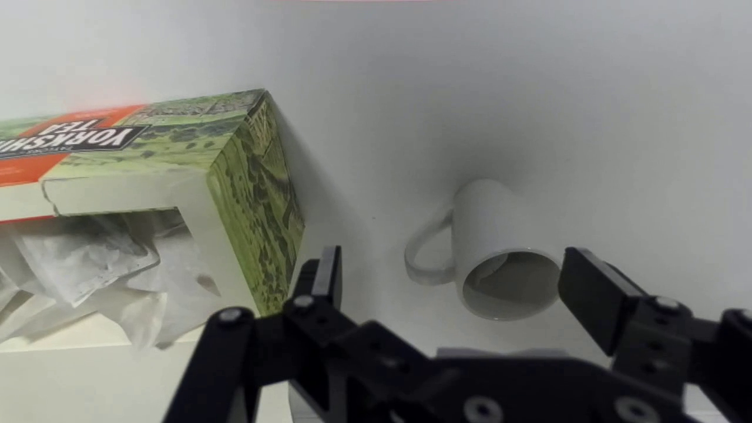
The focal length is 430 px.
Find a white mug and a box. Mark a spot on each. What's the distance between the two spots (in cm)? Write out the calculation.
White mug: pixel (505, 266), depth ~ 31.7 cm
Box: pixel (186, 154), depth ~ 22.7 cm
Offset across the image ~ 20.7 cm
Depth offset = 31.7 - 22.7 = 9.0 cm
Total distance = sqrt(offset across the image**2 + depth offset**2) = sqrt(20.7**2 + 9.0**2) = 22.6 cm
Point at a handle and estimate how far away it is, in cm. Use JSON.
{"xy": [429, 277], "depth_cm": 29.0}
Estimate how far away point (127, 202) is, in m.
0.220
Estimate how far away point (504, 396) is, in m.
0.086
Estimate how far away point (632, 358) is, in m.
0.093
